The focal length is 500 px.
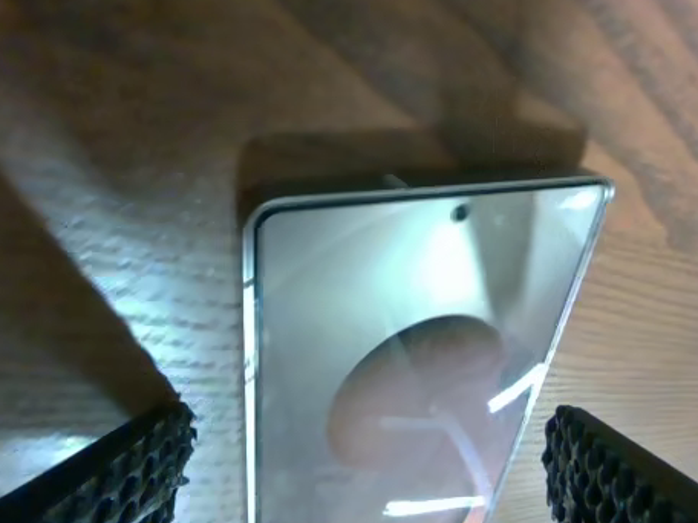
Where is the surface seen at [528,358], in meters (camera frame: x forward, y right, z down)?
(0.125, 0.046, 0.025)

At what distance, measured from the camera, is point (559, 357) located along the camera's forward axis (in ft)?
0.495

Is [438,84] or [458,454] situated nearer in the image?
[438,84]

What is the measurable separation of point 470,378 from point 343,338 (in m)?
0.041

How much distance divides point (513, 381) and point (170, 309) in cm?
8.7

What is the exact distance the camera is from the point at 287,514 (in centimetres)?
11.5

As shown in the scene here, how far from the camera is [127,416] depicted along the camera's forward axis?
0.092m

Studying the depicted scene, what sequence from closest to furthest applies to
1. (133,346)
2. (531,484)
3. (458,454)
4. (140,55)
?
(140,55) < (133,346) < (458,454) < (531,484)

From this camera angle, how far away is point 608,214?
126 mm

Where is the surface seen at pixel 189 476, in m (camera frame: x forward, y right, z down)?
(0.105, -0.034, 0.045)

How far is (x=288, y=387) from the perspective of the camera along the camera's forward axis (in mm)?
95

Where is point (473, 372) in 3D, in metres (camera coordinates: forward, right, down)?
(0.118, 0.030, 0.026)

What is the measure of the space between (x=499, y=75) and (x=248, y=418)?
0.080 metres

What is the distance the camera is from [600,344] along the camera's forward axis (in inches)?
6.28

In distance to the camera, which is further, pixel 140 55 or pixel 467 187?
pixel 467 187

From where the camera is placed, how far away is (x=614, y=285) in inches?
5.69

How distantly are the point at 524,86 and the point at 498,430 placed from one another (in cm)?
9.1

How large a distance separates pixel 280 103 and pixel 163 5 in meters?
0.020

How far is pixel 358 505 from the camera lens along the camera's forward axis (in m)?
0.126

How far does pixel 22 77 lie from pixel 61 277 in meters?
0.028

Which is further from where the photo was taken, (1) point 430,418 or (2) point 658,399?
(2) point 658,399

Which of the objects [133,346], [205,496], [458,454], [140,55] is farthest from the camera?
[458,454]

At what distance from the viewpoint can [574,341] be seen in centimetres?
15.1
